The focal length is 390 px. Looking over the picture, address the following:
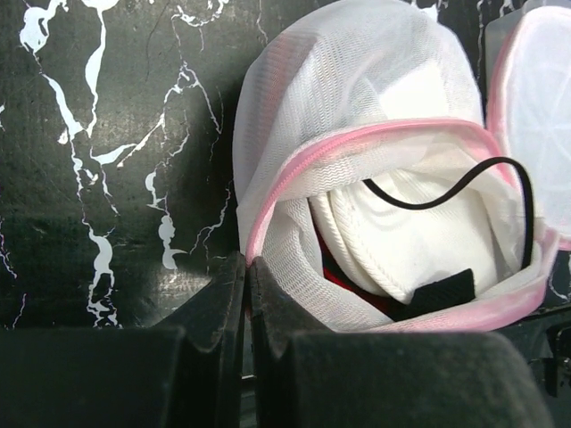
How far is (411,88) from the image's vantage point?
0.577 ft

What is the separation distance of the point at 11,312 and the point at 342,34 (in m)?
0.19

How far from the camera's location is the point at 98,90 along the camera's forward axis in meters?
0.18

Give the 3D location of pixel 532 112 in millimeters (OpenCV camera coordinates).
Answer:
(164, -68, 271)

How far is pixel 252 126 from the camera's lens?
0.501 ft

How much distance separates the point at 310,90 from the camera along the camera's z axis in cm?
14.4

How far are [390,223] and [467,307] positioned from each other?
53 mm

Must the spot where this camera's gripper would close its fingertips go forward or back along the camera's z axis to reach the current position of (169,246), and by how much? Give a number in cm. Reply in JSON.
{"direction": "forward", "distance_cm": 5.2}

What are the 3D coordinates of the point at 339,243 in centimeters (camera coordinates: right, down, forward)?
(2.2, 1.2, 16.1)

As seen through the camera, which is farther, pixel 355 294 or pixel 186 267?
pixel 186 267

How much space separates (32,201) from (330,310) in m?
0.14

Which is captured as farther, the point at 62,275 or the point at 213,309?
the point at 62,275

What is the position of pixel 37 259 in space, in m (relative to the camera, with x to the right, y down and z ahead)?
(-0.115, 0.021, 0.169)

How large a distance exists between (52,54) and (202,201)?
0.10 m

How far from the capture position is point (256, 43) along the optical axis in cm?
22.3

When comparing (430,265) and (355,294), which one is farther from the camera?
(430,265)

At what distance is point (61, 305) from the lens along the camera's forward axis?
0.572 ft

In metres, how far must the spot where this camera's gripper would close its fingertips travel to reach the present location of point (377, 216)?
0.07

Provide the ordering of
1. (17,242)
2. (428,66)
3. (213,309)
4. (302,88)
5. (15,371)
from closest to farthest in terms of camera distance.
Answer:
1. (15,371)
2. (213,309)
3. (302,88)
4. (17,242)
5. (428,66)

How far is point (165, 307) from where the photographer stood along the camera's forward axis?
20.0 cm

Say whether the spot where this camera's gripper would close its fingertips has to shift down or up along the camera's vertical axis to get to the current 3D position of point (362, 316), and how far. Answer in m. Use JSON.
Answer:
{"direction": "down", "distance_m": 0.024}

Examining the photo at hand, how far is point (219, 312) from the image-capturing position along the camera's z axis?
0.285 ft

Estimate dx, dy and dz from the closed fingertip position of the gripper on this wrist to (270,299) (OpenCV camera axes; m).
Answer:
(0.011, 0.002, -0.051)

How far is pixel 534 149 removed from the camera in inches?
10.69

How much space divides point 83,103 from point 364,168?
13.4 centimetres

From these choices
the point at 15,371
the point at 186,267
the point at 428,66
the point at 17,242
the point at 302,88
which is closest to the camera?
the point at 15,371

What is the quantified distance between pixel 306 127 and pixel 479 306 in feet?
0.39
